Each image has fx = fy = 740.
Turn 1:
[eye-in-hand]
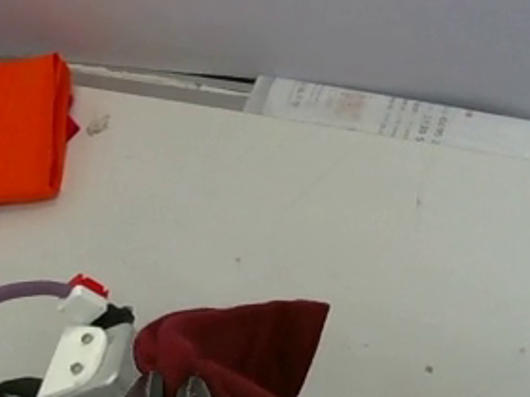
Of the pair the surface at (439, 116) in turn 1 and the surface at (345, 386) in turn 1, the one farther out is the surface at (439, 116) in turn 1.
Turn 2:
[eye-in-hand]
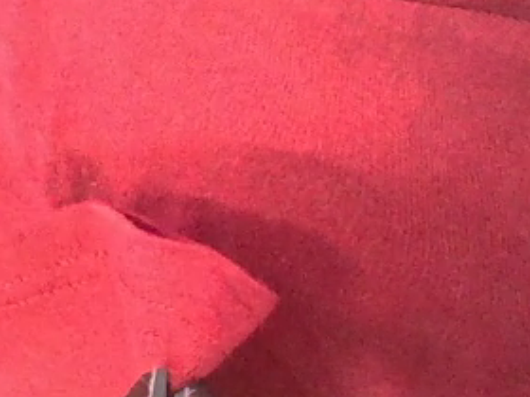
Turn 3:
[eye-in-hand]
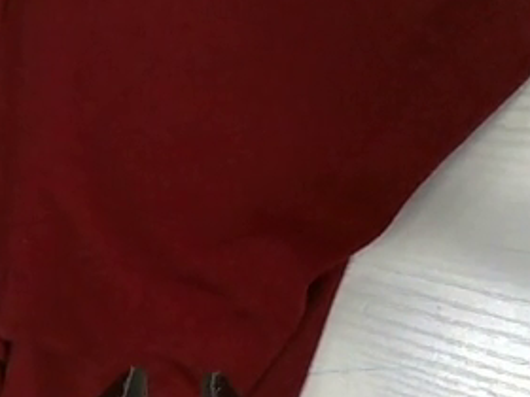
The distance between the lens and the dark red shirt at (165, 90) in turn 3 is 9.4 inches.
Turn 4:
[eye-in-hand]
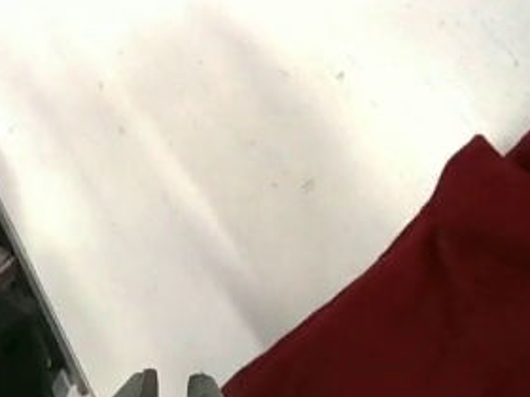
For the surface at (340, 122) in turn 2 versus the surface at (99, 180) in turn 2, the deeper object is the surface at (99, 180) in turn 2.
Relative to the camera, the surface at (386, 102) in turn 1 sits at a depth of 30.7 inches.
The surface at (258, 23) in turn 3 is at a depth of 8.8 inches.
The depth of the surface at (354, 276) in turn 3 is 8.9 inches.
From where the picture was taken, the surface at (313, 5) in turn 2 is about 6.5 inches away.
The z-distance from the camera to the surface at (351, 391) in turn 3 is 9.1 inches.
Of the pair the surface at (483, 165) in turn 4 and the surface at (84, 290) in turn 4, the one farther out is the surface at (84, 290) in turn 4.
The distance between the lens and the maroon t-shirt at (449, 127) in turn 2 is 6.1 inches.
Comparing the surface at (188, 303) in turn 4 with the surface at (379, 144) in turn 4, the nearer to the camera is the surface at (379, 144) in turn 4.
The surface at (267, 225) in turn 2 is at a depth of 7.1 inches.
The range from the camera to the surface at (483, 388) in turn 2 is 6.2 inches.
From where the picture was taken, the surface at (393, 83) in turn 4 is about 11.3 inches away.
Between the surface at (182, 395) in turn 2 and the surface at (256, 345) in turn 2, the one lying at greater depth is the surface at (256, 345) in turn 2.
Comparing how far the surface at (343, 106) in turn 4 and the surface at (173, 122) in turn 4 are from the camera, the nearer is the surface at (343, 106) in turn 4.
